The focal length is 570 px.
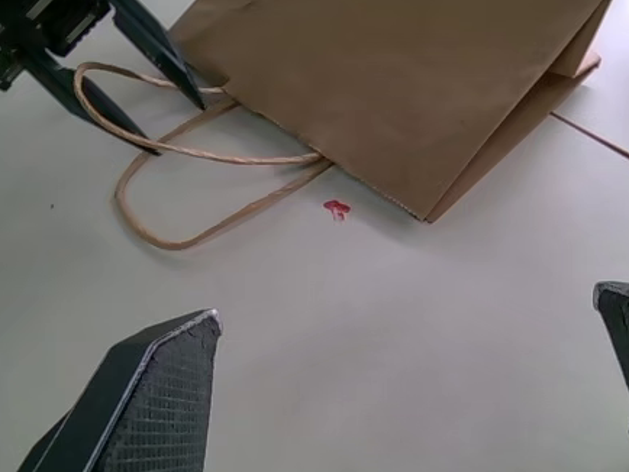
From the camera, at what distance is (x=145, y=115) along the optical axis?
317 mm

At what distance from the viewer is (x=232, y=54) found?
0.321 m

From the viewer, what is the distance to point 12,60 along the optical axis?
0.255 metres

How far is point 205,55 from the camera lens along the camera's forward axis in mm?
326

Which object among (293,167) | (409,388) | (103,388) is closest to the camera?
(103,388)

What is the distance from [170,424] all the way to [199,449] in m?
0.013

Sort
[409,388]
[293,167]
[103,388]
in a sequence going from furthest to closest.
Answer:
[293,167]
[409,388]
[103,388]

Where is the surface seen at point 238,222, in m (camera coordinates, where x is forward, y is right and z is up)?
(0.263, -0.034, 0.006)

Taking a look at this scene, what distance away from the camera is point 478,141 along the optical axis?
0.836 ft

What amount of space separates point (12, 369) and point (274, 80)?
0.598 ft

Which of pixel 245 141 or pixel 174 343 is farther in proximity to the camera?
pixel 245 141

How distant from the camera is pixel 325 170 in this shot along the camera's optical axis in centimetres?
28.4

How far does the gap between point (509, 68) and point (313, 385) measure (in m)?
0.169

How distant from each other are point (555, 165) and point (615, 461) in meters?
0.144

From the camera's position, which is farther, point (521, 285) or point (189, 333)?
point (521, 285)

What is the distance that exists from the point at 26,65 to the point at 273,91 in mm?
111

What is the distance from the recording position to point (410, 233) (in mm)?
253

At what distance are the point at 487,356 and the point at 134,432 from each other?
0.168m

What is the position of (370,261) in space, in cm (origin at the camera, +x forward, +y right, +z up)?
(24.5, 2.4, -1.1)

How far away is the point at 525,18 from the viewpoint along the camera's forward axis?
267 millimetres

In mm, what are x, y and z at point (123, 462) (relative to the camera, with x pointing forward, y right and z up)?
(67, -22, -26)

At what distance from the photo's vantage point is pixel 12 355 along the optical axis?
0.227 m
